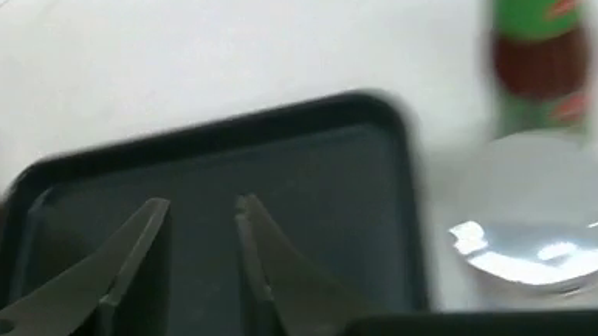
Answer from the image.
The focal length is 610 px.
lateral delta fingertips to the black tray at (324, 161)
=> 7.8 cm right.
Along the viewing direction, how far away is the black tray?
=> ~43.0 cm.
